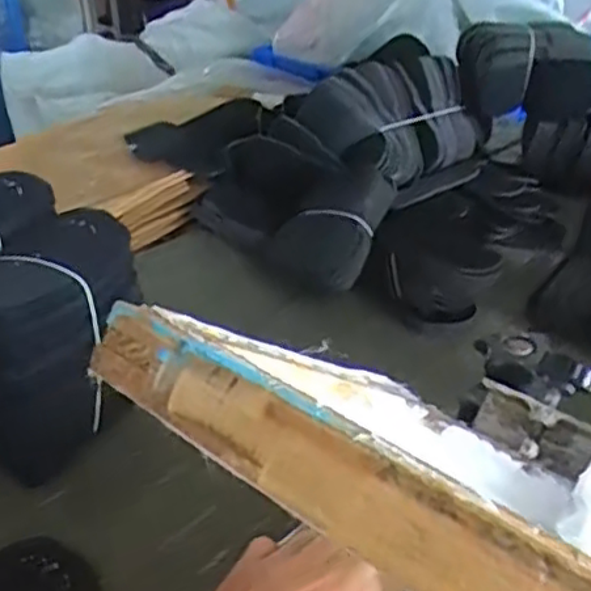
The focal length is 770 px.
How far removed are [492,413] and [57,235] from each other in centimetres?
34.1

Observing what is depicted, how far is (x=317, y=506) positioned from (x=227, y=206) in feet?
2.403

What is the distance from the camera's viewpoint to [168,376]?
266 millimetres

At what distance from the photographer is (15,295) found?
0.482 m

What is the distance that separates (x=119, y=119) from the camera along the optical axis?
3.779ft

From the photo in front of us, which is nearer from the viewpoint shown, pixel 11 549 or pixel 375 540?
pixel 375 540

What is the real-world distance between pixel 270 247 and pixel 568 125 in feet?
1.462

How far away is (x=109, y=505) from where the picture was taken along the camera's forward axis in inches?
21.81

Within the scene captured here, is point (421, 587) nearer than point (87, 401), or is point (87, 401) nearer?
point (421, 587)

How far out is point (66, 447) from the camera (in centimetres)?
60.8

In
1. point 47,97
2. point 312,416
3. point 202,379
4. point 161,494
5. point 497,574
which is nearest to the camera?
point 497,574

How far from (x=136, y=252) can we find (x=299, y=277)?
21.4cm

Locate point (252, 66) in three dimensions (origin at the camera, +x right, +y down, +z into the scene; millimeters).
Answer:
(-80, -421, 1421)

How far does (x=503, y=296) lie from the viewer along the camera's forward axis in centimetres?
75.1

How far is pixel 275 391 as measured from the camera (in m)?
0.245

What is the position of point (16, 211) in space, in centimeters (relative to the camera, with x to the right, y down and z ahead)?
(-22.2, -6.7, 60.3)

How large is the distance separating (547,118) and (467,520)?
2.911 ft

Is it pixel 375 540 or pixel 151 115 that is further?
pixel 151 115

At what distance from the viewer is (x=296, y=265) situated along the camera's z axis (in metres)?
0.781

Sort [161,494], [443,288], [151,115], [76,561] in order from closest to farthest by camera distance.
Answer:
[76,561] → [161,494] → [443,288] → [151,115]

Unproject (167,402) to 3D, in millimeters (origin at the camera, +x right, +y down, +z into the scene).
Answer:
(-44, 37, 263)

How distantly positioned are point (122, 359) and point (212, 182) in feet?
2.180

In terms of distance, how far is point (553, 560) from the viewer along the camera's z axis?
0.634 feet
